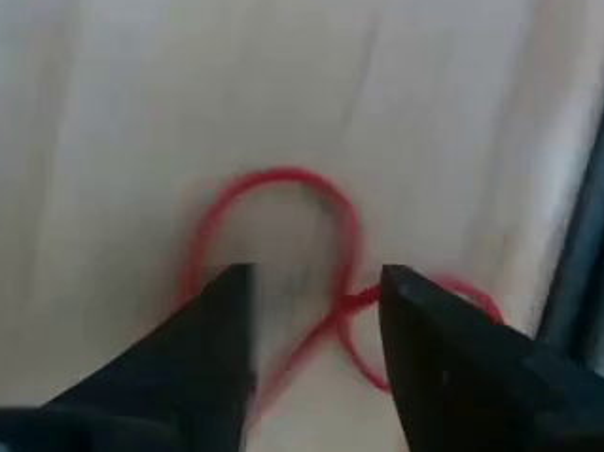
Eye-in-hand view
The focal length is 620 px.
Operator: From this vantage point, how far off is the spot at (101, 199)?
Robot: 99 mm
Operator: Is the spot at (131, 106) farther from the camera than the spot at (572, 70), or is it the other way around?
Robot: the spot at (572, 70)
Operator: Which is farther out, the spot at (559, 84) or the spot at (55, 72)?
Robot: the spot at (559, 84)
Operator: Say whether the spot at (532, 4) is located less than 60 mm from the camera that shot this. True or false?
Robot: false
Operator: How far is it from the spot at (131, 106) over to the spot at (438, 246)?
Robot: 63 mm
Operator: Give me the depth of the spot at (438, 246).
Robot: 121 mm
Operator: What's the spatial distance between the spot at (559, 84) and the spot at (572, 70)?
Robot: 4 mm
